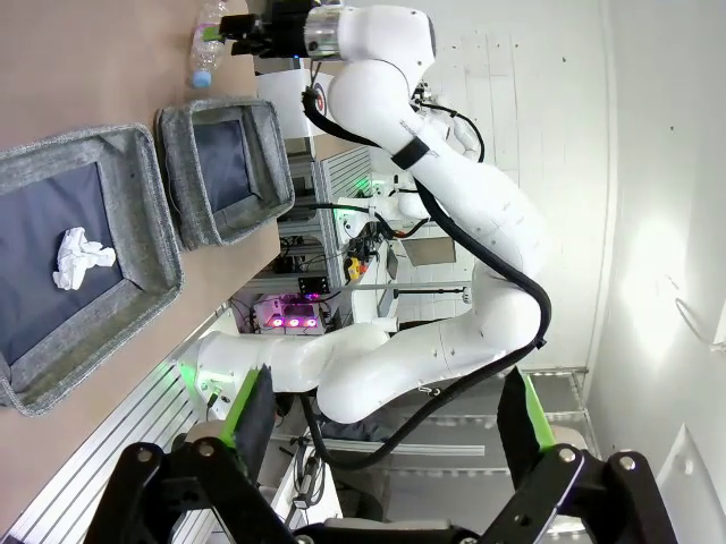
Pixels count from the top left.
Which of these two is further from the camera: pixel [266, 286], the paper ball at [82, 255]?
[A] the paper ball at [82, 255]
[B] pixel [266, 286]

[B]

For pixel [149, 113] and pixel [667, 122], which is farther from the camera?
[A] pixel [149, 113]
[B] pixel [667, 122]

[B]

Length of the straight line joining pixel [266, 286] and the paper ball at [82, 255]?
[A] 6 feet
[B] 3 feet

[A]

How distant is pixel [583, 254] from pixel [379, 315]?
[A] 16 feet
[B] 10 feet
[C] 27 feet
[D] 6 feet

[D]

how much further is pixel [379, 315] than pixel [202, 340] from the cam
[A] 5 feet
[B] 9 feet

[A]

